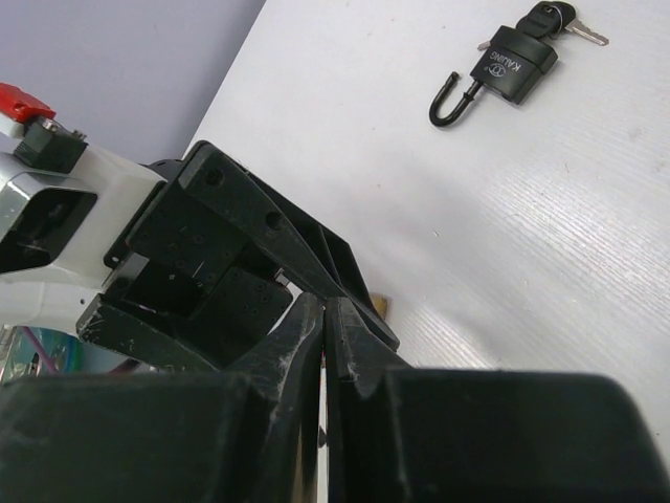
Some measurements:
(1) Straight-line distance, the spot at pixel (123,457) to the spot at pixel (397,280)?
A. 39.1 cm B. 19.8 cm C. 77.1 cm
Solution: A.
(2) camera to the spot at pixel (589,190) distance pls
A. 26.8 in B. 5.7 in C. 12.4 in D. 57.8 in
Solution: C.
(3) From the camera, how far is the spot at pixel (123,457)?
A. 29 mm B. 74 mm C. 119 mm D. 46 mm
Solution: A.
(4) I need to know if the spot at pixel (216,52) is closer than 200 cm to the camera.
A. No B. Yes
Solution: B.
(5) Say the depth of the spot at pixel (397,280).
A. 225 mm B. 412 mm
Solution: B.
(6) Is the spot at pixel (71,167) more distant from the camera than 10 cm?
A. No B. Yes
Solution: B.
